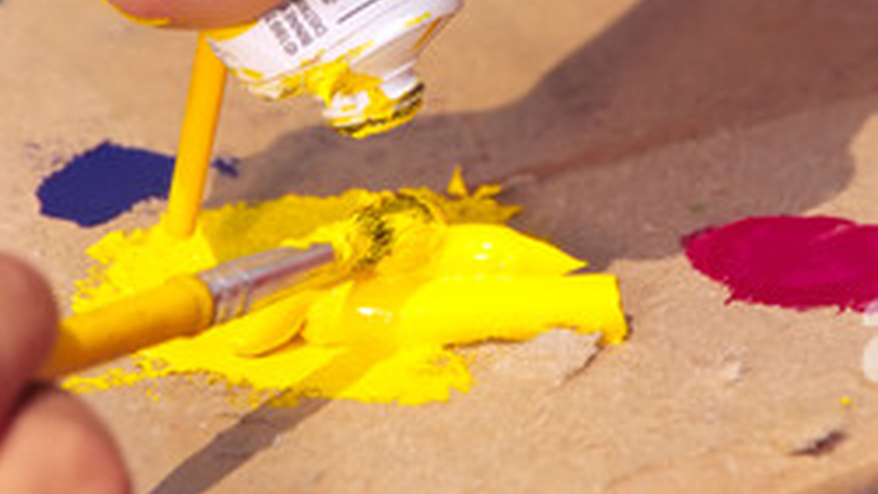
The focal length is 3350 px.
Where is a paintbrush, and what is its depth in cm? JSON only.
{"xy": [246, 285], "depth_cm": 35.8}
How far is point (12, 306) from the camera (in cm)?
31.8
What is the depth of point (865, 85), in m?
0.425
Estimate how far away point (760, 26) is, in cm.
44.1
